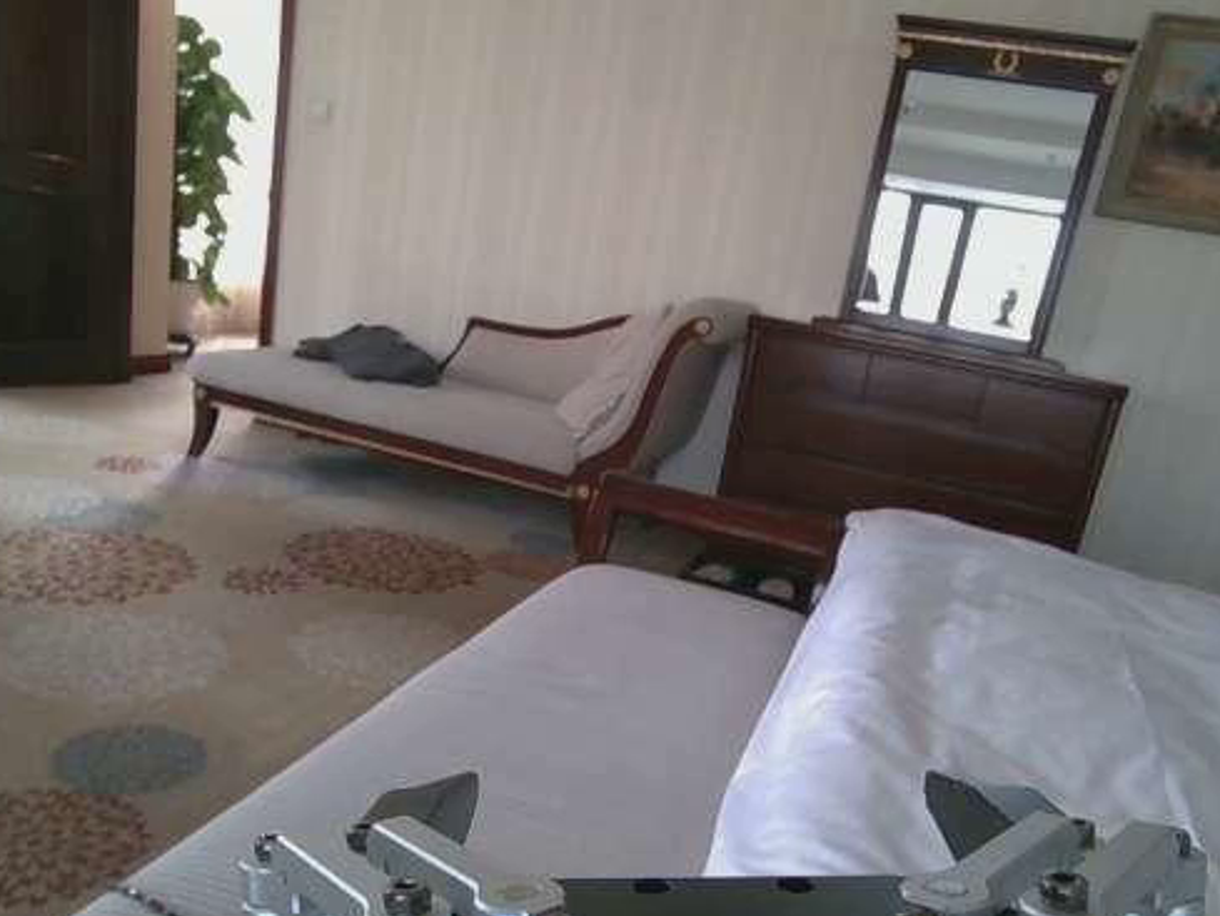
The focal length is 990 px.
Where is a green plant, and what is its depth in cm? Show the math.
Position in the image: (205, 131)
Endpoints: (208, 300), (214, 38)
Size in the image = √((214 − 208)² + (300 − 38)²) = 262 px
Physical size ≈ 127.8 cm
Distance from the camera = focal length × physical size / size in the image = 990 × 127.8 / 262 = 482.9 cm
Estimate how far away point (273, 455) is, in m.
3.707
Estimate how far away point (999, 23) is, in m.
3.163
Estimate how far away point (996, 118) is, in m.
3.188
